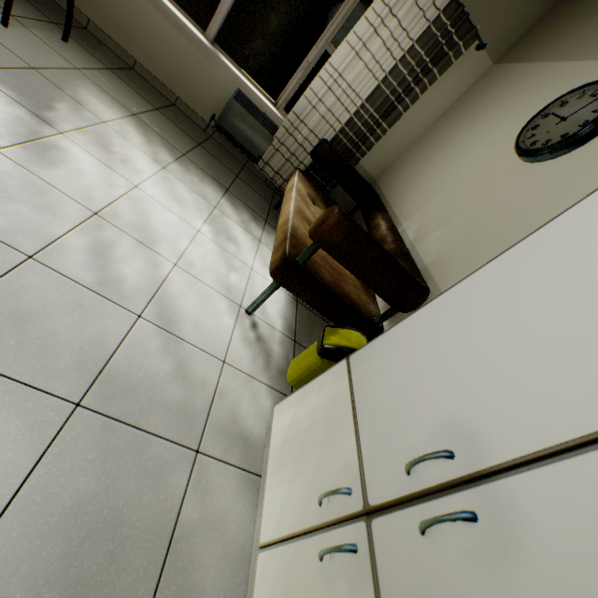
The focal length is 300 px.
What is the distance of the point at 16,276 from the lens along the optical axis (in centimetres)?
123

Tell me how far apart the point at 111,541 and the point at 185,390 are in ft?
1.93

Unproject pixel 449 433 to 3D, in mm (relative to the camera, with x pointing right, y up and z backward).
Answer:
(410, -364, -812)

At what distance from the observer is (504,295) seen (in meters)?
0.91

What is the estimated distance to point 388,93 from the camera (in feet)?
10.6

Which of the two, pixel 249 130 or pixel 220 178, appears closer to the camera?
pixel 220 178

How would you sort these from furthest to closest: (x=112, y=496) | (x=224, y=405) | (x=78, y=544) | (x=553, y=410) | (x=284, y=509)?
(x=224, y=405) → (x=284, y=509) → (x=112, y=496) → (x=78, y=544) → (x=553, y=410)

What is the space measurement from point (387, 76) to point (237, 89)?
1638 millimetres

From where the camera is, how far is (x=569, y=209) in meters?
0.90

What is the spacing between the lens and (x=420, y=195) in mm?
2830

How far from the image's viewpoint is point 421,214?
2641 mm

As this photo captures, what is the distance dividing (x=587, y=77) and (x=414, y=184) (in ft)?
4.36

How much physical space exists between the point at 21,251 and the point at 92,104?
1.75 m

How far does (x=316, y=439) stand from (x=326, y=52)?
3868mm

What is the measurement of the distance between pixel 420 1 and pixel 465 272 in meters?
2.81

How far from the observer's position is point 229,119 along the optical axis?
346cm

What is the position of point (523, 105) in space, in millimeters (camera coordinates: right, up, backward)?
(1788, 1543, -2379)

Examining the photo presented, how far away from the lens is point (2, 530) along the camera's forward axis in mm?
816

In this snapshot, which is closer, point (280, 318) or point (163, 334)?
point (163, 334)

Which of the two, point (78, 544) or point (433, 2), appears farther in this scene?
point (433, 2)

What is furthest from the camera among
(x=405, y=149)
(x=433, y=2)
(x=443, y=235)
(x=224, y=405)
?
(x=405, y=149)

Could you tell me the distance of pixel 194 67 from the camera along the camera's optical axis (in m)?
3.29

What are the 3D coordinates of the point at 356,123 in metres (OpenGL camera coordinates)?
(0.66, 2.01, -3.43)
